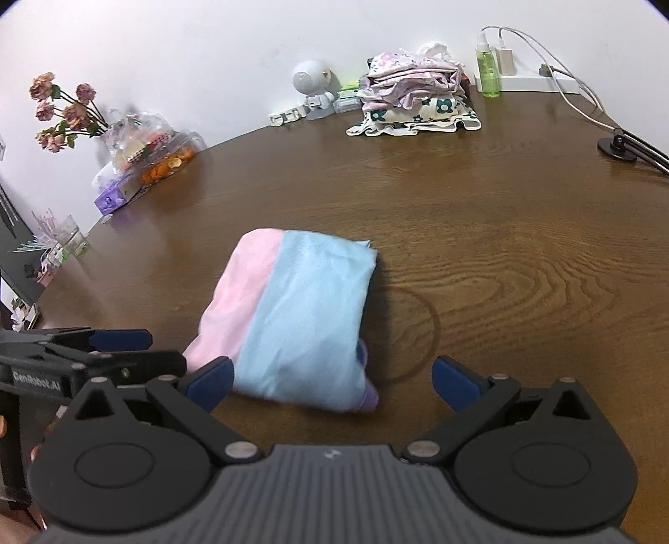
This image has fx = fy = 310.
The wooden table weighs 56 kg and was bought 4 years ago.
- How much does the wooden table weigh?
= The wooden table weighs 56 kg.
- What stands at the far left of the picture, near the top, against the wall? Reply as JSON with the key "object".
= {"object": "flowers"}
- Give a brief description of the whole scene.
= A gripper with dark jaws and blue pads reaches over a brown wooden table where a folded cloth lies. Various household items are arranged toward the back of the table, in front of a pale wall.
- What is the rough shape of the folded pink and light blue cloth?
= Roughly rectangular
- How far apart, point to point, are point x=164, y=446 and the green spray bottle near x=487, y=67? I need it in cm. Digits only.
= 62.4
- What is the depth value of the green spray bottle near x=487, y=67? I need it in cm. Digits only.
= 40.2
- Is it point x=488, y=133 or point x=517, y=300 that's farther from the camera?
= point x=488, y=133
